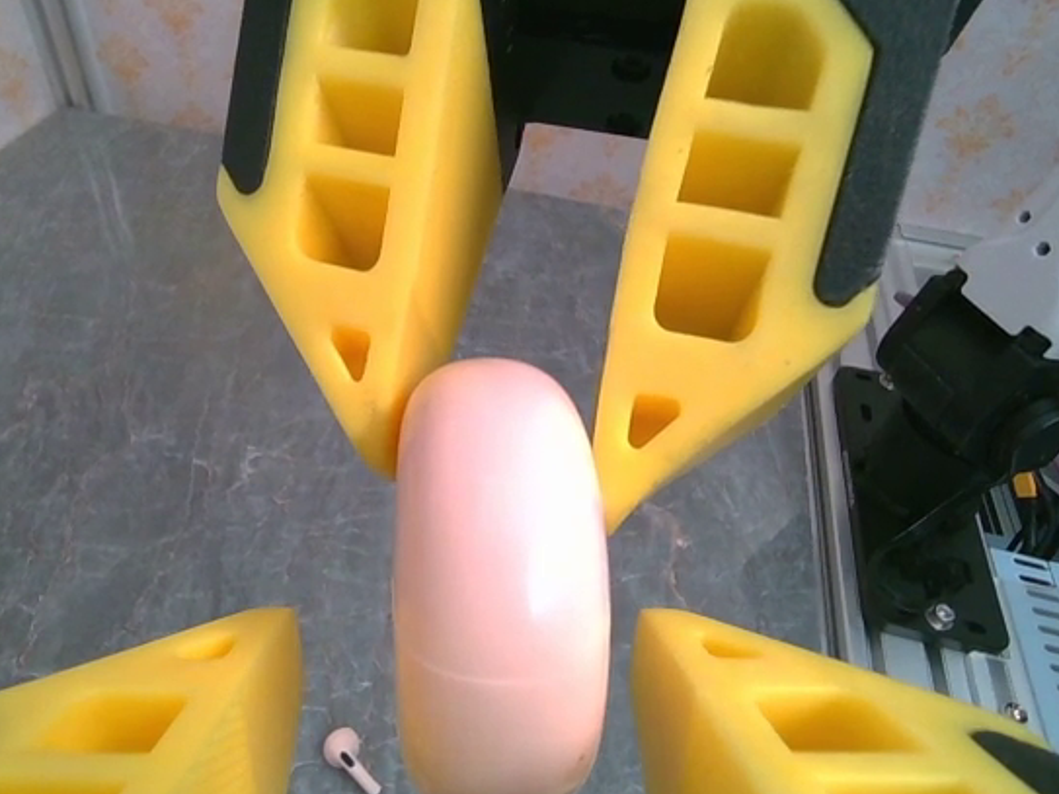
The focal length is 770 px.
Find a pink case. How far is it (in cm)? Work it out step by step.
Location: (498, 562)
Opposite edges: (392, 591), (607, 591)
Apparent size = 607 - 392 = 215 px
True size ≈ 2.0 cm
Distance from the camera = focal length * true size / apparent size = 770 * 2.0 / 215 = 7.2 cm
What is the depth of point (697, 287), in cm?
8.8
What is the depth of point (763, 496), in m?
0.461
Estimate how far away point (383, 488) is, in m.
0.451
